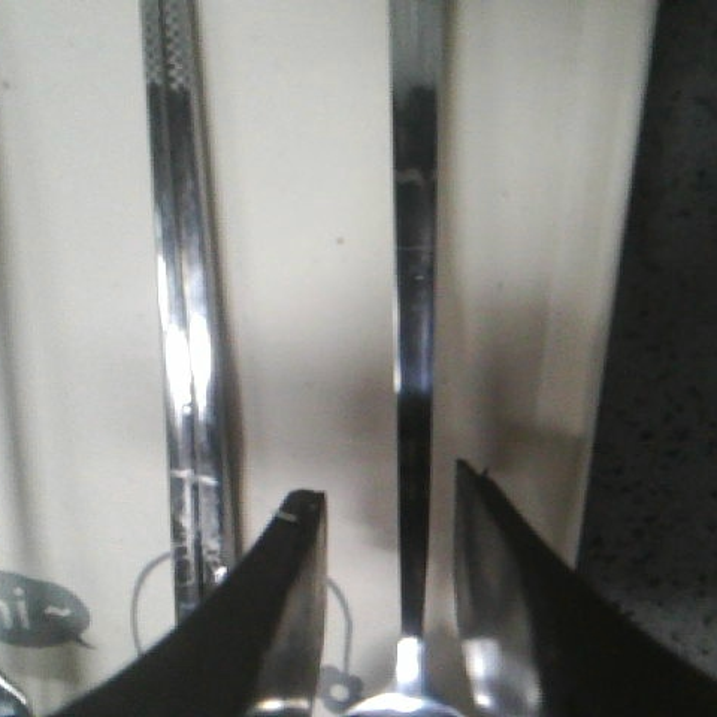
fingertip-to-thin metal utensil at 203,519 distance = 2.0 inches.
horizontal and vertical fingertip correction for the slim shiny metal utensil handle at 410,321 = Right 0.1 inches, up 1.1 inches.
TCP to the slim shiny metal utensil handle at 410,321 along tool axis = 1.0 inches.
